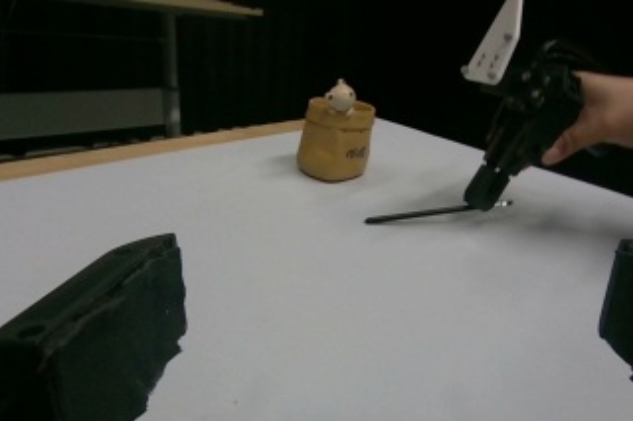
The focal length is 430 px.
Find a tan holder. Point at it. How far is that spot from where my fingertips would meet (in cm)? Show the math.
Where the fingertips would meet: pixel (388, 266), depth ≈ 11.4 cm
Tan holder: pixel (333, 153), depth ≈ 46.1 cm
Forward = object depth - fingertip depth = 46.1 - 11.4 = 34.7 cm
Right of the fingertips ≈ -3.0 cm
Down from the fingertips ≈ -9.8 cm
Straight-line distance = sqrt(forward^2 + right^2 + down^2) = sqrt(34.7^2 + (-3.0)^2 + (-9.8)^2) = 36.2 cm
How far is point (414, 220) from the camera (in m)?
0.420
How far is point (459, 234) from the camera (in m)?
0.407
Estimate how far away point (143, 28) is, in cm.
161.7
